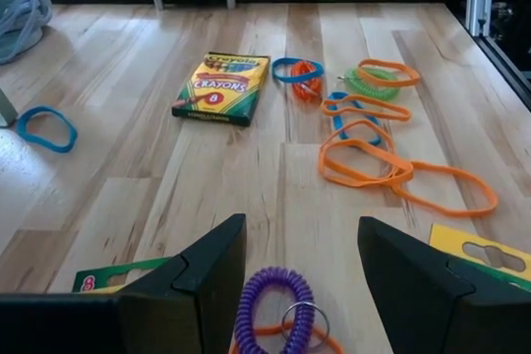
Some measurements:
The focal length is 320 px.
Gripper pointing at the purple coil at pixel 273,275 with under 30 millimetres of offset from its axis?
no
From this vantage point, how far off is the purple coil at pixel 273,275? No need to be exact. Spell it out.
one hundred eighty-two millimetres
